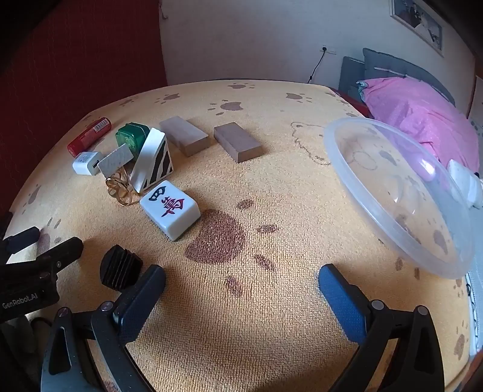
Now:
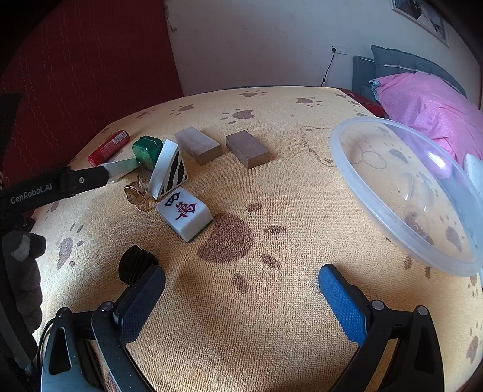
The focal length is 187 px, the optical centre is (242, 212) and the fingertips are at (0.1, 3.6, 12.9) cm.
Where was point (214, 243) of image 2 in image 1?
[203, 242]
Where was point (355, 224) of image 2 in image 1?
[348, 225]
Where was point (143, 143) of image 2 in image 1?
[129, 130]
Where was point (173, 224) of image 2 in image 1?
[158, 221]
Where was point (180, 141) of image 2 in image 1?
[165, 131]
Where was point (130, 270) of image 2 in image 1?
[113, 272]
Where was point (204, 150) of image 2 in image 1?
[191, 141]
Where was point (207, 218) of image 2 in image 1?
[195, 215]
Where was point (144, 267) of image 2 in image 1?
[128, 269]
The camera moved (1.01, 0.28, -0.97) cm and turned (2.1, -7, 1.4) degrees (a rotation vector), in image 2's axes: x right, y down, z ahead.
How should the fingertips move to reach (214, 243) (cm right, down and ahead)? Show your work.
Same point in image 1: (203, 242)
Lens distortion: small
Corrected for the turn = (203, 242) rotated by (-2.1, 7, -1.4) degrees = (227, 249)
Shift in x = 227 - 214 = 13 px
Pixels from centre = 227 - 242 = -15 px
Depth = (focal length · move right - pixels from centre · move ahead) / shift = (187 · 1.01 - (-15) · (-0.97)) / 13 = (188.87 - 14.55) / 13 = 174.32 / 13 = 13.4 cm
Right of the camera = (x - centre x) · depth / focal length = (214 - 242) · 13.4 / 187 = -2.0 cm
Down from the camera = (y - centre y) · depth / focal length = (243 - 212) · 13.4 / 187 = 2.2 cm
From the fingertips = (right, down, depth) - fingertips = (-2.0, 2.2, 13.4) - (0.1, 3.6, 12.9) = (-2.1, -1.4, 0.5) cm
Would the fingertips close on that exact spot? maybe
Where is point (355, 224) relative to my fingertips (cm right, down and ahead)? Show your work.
Same point in image 1: (348, 225)
Lens distortion: significant, but it mostly cancels in the depth
Corrected for the turn = (348, 225) rotated by (-2.1, 7, -1.4) degrees = (381, 230)
Shift in x = 381 - 355 = 26 px
Pixels from centre = 381 - 242 = 139 px
Depth = (focal length · move right - pixels from centre · move ahead) / shift = (187 · 1.01 - 139 · (-0.97)) / 26 = (188.87 - (-134.83)) / 26 = 323.7 / 26 = 12.4 cm
Right of the camera ≈ 8.6 cm
Down from the camera ≈ 0.9 cm
From the fingertips = (right, down, depth) - fingertips = (8.6, 0.9, 12.4) - (0.1, 3.6, 12.9) = (8.5, -2.7, -0.5) cm
Would the fingertips close on that exact spot? no
